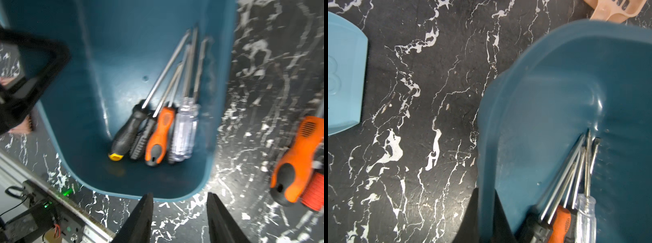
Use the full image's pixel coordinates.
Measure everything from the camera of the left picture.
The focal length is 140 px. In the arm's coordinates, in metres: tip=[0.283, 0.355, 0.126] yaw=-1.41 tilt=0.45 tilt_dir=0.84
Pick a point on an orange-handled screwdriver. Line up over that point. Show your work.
Orange-handled screwdriver: pixel (160, 137)
Going straight down, the gripper lands at: (204, 150)
Gap right in the picture ≈ -0.056 m
Gap up in the picture ≈ 0.021 m
Picture right, in the arm's axes = (cos(yaw), sin(yaw)) = (cos(-1.41), sin(-1.41)) = (0.160, -0.987)
Picture up, in the arm's axes = (-sin(yaw), cos(yaw)) = (0.987, 0.160)
Move = gap right · picture right + gap up · picture up = -0.056 · (0.160, -0.987) + 0.021 · (0.987, 0.160) = (0.012, 0.059) m
New position = tip + move = (0.283, 0.355) + (0.012, 0.059) = (0.295, 0.414) m
Distance to move = √(0.012² + 0.059²) = 0.060 m
Lined up to begin with (within 0.02 m)? 0.060 ≥ 0.02, so no
